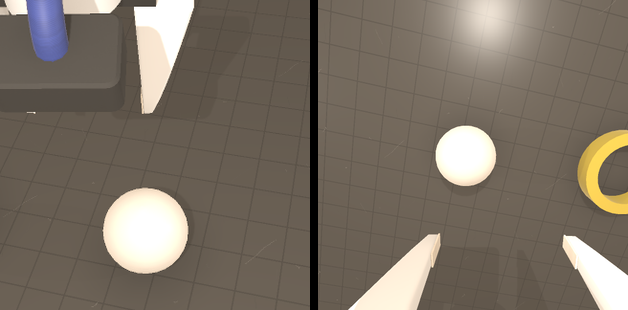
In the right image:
What is the distance between point column 589, row 87 and point column 550, row 161, measured point to point?
(A) 6.8 inches (B) 2.2 inches (C) 3.9 inches (D) 11.9 inches
=> C
Please tell me the depth of point column 611, row 258 as seen from the camera.
(A) 24.9 inches (B) 5.7 inches (C) 11.9 inches (D) 2.7 inches
=> C
Range to the ball seen at column 465, row 155?
(A) 5.5 inches (B) 8.1 inches
=> B
